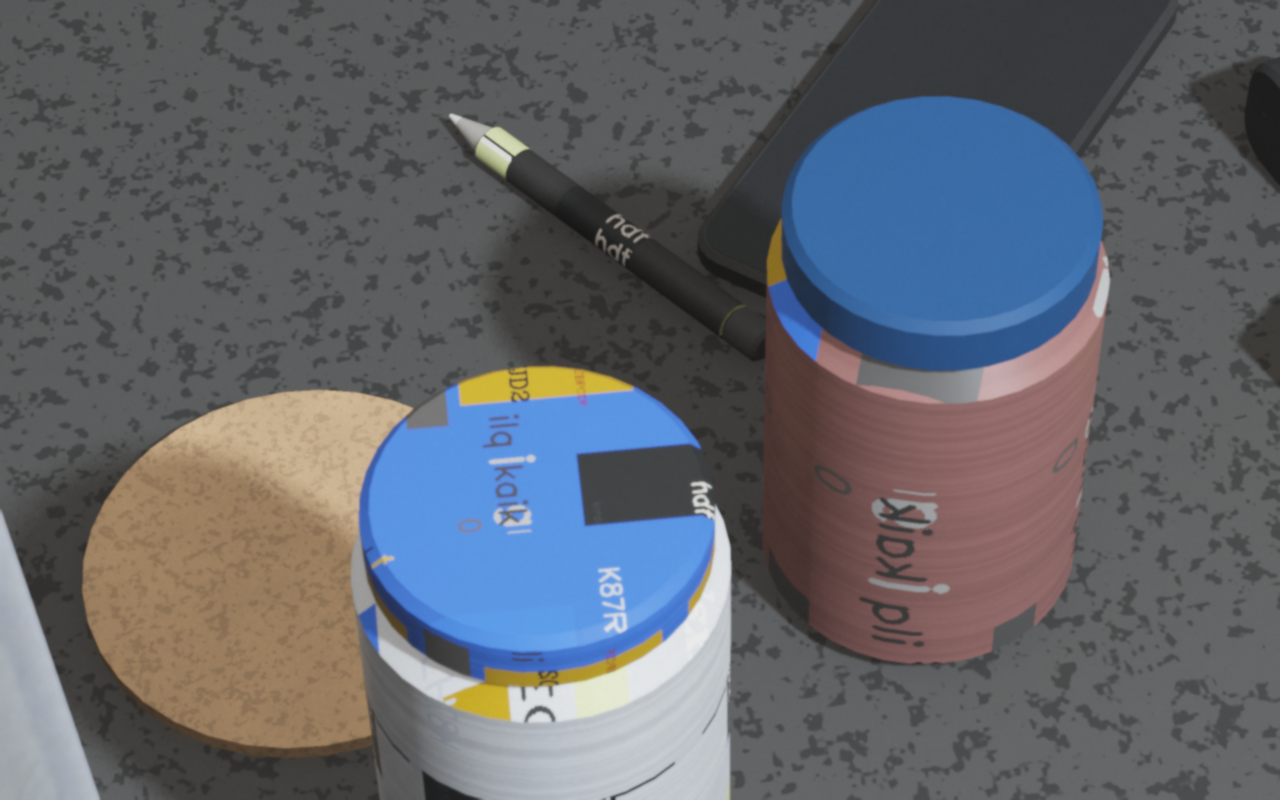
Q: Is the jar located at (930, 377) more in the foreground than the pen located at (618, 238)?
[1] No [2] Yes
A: 2
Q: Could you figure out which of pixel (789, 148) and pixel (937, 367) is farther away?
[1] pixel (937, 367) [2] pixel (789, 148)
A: 2
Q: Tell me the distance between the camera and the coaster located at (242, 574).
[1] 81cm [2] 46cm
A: 1
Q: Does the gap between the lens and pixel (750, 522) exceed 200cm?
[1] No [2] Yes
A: 1
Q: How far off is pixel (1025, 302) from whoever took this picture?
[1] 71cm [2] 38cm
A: 1
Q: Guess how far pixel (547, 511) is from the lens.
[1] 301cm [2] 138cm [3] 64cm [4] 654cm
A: 3
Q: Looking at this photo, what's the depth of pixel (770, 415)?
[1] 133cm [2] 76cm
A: 2
